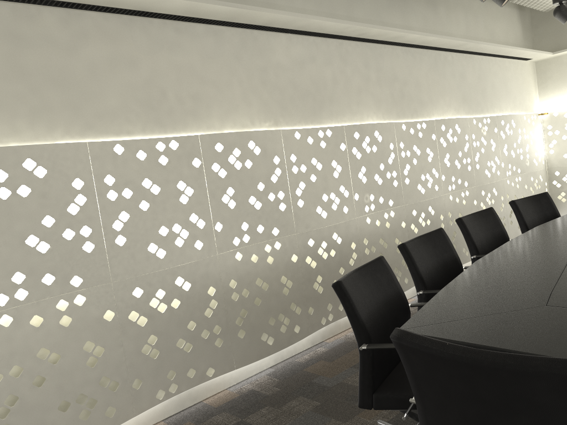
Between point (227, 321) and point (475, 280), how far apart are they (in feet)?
4.58

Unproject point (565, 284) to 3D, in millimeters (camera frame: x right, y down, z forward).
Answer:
(911, 234, 1589)

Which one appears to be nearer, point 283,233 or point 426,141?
point 283,233

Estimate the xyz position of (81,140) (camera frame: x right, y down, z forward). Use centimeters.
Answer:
(-93, -33, 226)

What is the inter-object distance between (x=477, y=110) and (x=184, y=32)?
10.8 feet

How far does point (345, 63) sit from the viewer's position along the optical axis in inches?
139

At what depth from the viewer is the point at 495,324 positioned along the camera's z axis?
1.33 m

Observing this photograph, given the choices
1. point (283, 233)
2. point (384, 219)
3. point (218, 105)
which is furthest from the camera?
point (384, 219)

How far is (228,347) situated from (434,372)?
180cm

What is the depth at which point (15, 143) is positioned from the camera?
208 centimetres

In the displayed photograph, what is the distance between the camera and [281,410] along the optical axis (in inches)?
94.3

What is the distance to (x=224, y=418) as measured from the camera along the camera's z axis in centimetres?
240

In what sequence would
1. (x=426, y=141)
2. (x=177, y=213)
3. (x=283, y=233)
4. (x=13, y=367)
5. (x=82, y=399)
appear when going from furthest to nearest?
(x=426, y=141), (x=283, y=233), (x=177, y=213), (x=82, y=399), (x=13, y=367)

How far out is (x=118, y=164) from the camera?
91.4 inches

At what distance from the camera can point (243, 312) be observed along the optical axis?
284 centimetres

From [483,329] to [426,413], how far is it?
0.30 metres

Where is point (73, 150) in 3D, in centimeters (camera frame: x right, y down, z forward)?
(-93, -27, 217)

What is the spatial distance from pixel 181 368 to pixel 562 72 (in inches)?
215

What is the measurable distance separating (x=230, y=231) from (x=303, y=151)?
0.77 metres

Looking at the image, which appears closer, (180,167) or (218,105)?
(180,167)

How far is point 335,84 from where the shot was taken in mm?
3450

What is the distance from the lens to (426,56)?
4.25m
